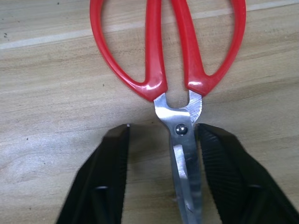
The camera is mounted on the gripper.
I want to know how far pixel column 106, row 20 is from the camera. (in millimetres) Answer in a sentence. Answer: In this image, the depth of pixel column 106, row 20 is roughly 117 mm.
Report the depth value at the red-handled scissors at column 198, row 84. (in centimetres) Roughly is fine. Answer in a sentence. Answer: Seen from the camera, the red-handled scissors at column 198, row 84 lies at a depth of 10 cm.
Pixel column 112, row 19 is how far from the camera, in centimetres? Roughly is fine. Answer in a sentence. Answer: The camera sees pixel column 112, row 19 at a depth of 12 cm.
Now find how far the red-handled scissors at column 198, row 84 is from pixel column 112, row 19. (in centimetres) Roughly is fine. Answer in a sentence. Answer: The distance of pixel column 112, row 19 from the red-handled scissors at column 198, row 84 is about 7 cm.
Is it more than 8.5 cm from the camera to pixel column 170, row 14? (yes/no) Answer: Yes.
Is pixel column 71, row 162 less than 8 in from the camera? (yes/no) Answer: Yes.
